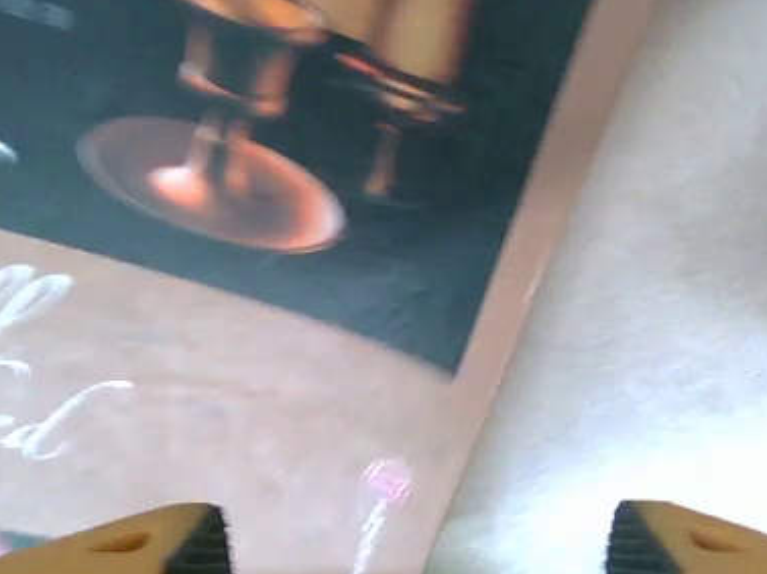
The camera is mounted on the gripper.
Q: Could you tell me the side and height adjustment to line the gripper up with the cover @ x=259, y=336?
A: left 0.026m / up 0.001m
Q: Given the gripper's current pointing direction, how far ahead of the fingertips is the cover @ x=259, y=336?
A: 0.041m
